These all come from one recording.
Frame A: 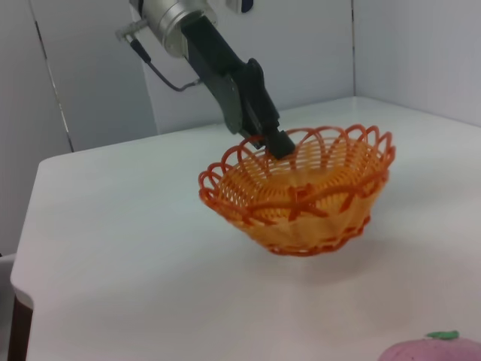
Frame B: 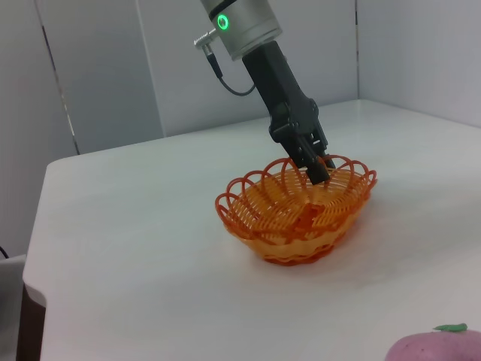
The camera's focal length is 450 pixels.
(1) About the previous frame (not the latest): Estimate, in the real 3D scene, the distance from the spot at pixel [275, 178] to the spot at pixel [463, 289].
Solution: About 17.1 cm
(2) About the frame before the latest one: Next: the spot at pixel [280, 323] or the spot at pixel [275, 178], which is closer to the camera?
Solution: The spot at pixel [280, 323]
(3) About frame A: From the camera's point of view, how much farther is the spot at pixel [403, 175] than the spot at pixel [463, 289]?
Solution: About 19.5 cm
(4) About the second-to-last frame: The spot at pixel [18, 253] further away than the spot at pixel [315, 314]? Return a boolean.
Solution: True
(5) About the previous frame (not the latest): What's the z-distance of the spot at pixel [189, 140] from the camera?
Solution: About 75.1 cm
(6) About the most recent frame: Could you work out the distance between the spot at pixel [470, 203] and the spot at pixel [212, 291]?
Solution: About 25.7 cm
